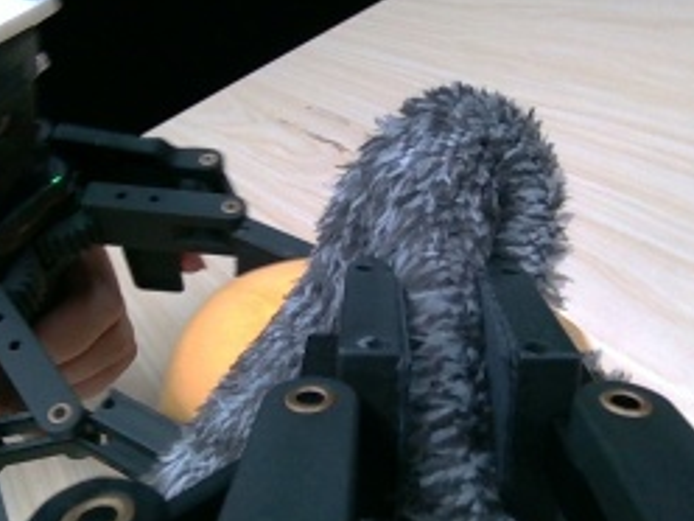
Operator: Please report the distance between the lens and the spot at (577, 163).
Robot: The depth is 330mm.
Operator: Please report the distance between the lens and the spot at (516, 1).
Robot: The depth is 518mm.
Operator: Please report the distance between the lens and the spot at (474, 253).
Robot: The depth is 91mm.
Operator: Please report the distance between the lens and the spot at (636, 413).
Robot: The depth is 64mm.
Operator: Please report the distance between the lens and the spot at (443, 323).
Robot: The depth is 85mm.
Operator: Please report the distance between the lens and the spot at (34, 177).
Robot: The depth is 186mm.
